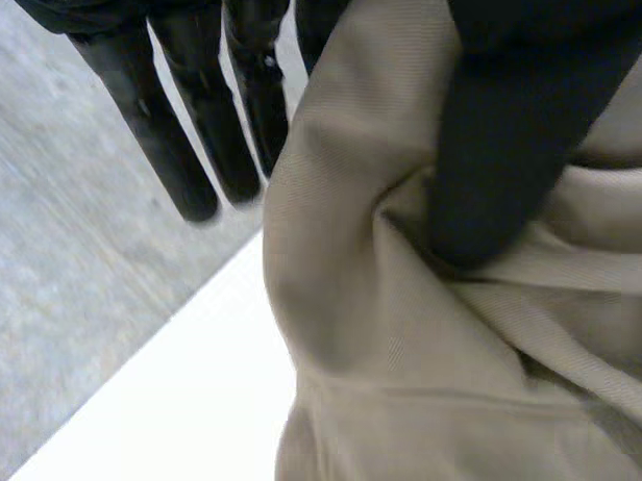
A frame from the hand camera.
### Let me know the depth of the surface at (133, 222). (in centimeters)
60.8 cm

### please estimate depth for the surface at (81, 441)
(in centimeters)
48.5 cm

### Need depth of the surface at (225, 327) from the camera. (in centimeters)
51.2 cm

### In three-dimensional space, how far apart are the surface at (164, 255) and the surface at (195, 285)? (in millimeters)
68 mm

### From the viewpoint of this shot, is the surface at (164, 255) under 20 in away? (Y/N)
N

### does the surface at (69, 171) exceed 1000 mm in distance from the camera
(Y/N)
N

